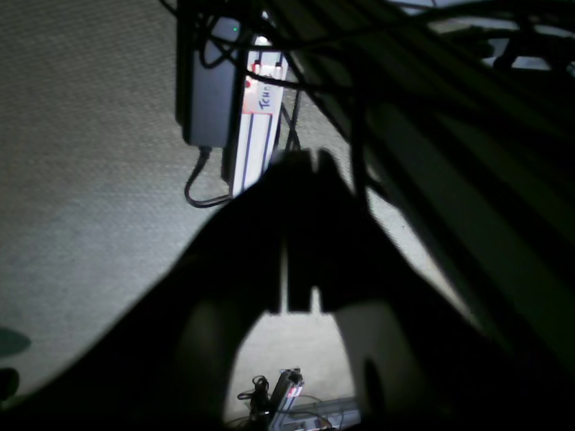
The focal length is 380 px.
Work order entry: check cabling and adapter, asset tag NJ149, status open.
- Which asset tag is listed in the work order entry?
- The asset tag listed is NJ149.
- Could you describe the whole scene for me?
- A dark, blurry shape, probably part of the gripper, fills the middle of the view above a plain greyish surface. Near the top, a dark box with a cable lies beside a white striped object with a red and white label, and black cables run across the upper part. A large dark green ridged form slants down the right side, and more small hardware with wires shows at the bottom.
- The point at <256, 127> is how far from the grey power brick at <208, 92> in centimetres?
- 8.7cm
- Would you say the point at <256, 127> sits under 100cm away from the camera?
- yes
- Pick the farther one: the grey power brick at <208, 92> or the point at <323, 363>.
- the point at <323, 363>
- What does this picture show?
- It shows a close view of a grey surface with a dark box, a white striped object and black cables, partly blocked by a dark blurry shape in the middle.
